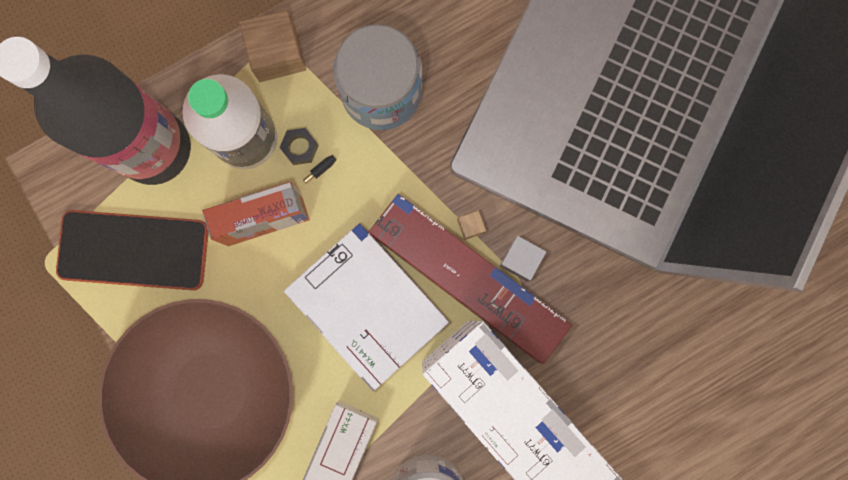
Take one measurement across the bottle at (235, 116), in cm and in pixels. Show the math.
True size: about 6.1 cm
Endpoints: (205, 147), (255, 97)
Size in the image = sqrt((255 - 205)^2 + (147 - 97)^2) = 71 px
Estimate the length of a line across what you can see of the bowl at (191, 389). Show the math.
True size: about 17.4 cm
Endpoints: (99, 389), (292, 389)
Size in the image = 292 - 99 = 193 px
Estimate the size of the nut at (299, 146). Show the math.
True size: about 3.9 cm
Endpoints: (286, 130), (311, 161)
Size in the image = sqrt((311 - 286)^2 + (161 - 130)^2) = 40 px
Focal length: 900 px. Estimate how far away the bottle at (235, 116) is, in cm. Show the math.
Depth = focal length * true size / size in the image = 900 * 6.1 / 71 = 77.3 cm
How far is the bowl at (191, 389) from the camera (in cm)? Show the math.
Depth = focal length * true size / size in the image = 900 * 17.4 / 193 = 81.1 cm
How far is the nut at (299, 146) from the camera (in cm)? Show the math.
Depth = focal length * true size / size in the image = 900 * 3.9 / 40 = 87.8 cm
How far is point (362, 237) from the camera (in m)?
0.855
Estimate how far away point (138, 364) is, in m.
0.849
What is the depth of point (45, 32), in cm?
161.6
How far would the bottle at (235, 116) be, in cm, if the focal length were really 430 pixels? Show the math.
Depth = focal length * true size / size in the image = 430 * 6.1 / 71 = 36.9 cm
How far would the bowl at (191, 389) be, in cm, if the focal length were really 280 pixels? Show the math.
Depth = focal length * true size / size in the image = 280 * 17.4 / 193 = 25.2 cm
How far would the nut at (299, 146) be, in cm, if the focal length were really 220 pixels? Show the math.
Depth = focal length * true size / size in the image = 220 * 3.9 / 40 = 21.4 cm
